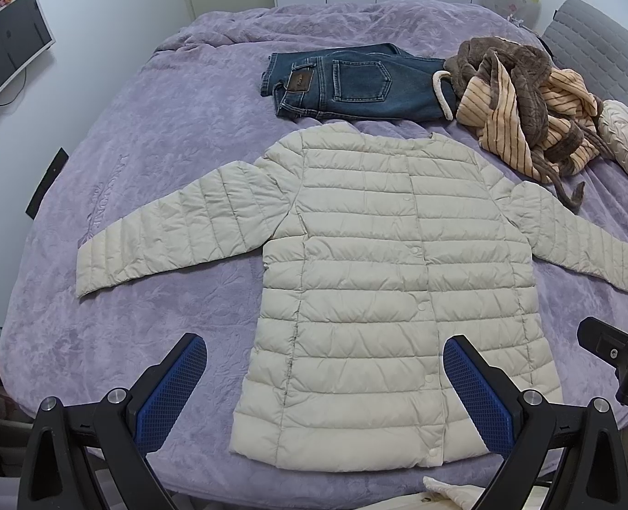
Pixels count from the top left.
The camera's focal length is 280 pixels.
**Question:** Of pixel (504, 155) and the purple bedspread located at (146, 142), which has the smaller depth?
[A] pixel (504, 155)
[B] the purple bedspread located at (146, 142)
**Answer:** A

**Question:** Depth reading at the cream quilted puffer jacket located at (394, 280)?
[A] 35.1 cm
[B] 59.9 cm
[C] 102.1 cm
**Answer:** A

**Question:** Is it pixel (260, 223) or pixel (411, 324) that's closer to the camera?
[A] pixel (260, 223)
[B] pixel (411, 324)
**Answer:** B

**Question:** How far off is pixel (453, 50) from whoever took this picture?
[A] 59.6 cm
[B] 38.5 cm
**Answer:** A

**Question:** Tell me the distance from the viewpoint to pixel (143, 386).
[A] 16.2 cm
[B] 7.7 cm
[C] 3.6 cm
[D] 1.7 cm
**Answer:** B

**Question:** Pixel (118, 232): more than 30 cm from the lens or not?
[A] No
[B] Yes
**Answer:** B

